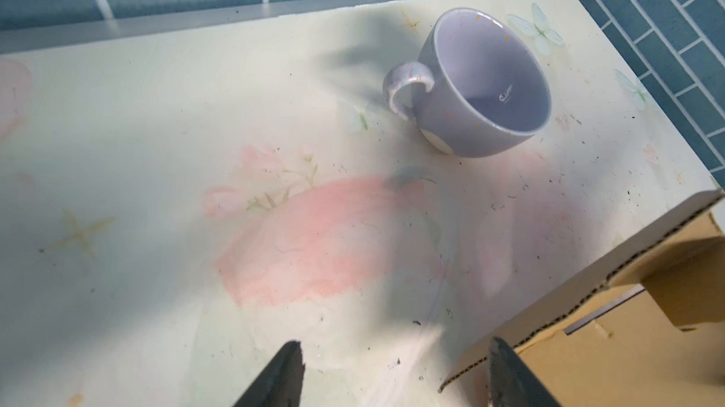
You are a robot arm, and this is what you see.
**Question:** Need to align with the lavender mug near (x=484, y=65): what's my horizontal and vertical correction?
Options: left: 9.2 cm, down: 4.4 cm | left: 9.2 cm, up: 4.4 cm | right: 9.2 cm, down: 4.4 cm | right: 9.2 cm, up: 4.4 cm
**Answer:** right: 9.2 cm, up: 4.4 cm

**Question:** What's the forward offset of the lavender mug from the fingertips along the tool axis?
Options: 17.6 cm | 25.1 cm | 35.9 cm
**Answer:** 25.1 cm

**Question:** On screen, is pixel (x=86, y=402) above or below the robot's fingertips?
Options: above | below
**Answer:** below

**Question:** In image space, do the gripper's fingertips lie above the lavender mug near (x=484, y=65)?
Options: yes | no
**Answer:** no

